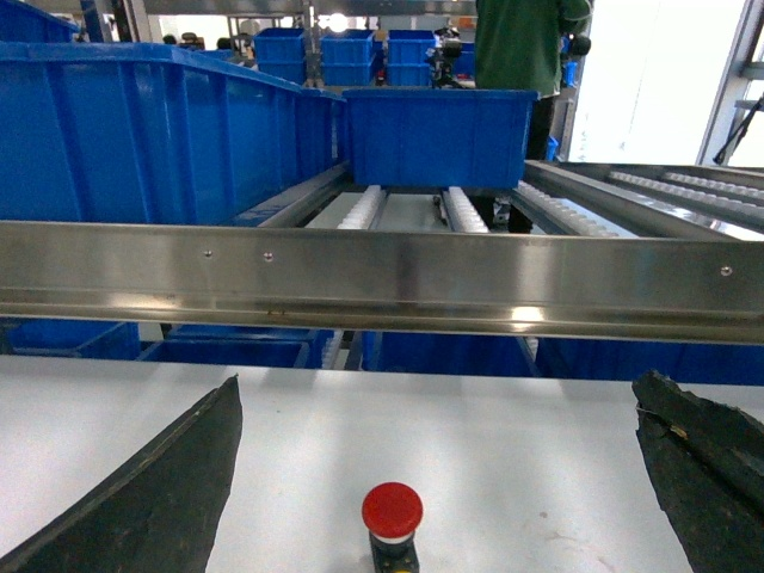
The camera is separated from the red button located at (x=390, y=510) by 11.7 inches.
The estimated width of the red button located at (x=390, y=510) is 1.5 inches.
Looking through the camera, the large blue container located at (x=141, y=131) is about 16.5 inches away.
